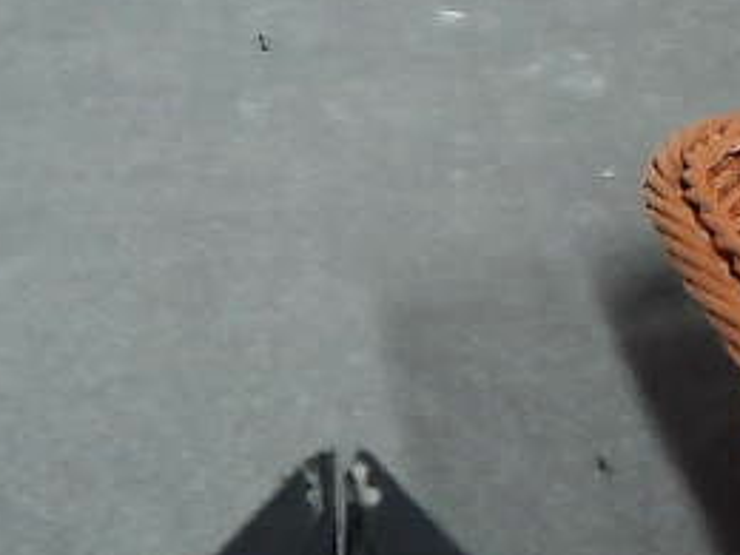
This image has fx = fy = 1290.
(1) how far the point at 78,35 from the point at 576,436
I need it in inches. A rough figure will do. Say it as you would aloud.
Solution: Twelve inches
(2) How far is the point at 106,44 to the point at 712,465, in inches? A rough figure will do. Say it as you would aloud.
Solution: Twelve inches
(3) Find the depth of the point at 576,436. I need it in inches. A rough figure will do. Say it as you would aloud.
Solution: Twelve inches
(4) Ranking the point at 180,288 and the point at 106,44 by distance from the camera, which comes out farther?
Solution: The point at 106,44
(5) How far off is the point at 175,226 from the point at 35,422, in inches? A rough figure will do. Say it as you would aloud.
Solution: Four inches
